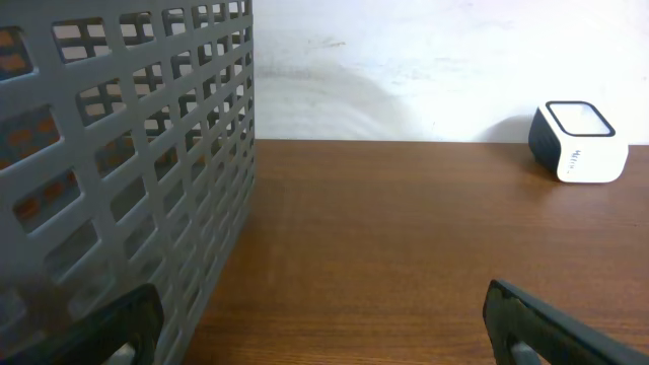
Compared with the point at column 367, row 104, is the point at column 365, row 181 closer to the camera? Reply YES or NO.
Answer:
YES.
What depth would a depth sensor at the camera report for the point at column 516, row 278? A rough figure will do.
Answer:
13 in.
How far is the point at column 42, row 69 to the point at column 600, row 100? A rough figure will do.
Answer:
29 in.
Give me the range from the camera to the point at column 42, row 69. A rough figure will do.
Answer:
4 in.
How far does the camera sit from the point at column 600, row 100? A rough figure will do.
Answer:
22 in.
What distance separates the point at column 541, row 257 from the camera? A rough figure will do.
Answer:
14 in.
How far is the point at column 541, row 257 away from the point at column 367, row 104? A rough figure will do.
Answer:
15 in.
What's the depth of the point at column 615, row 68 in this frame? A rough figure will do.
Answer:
21 in.
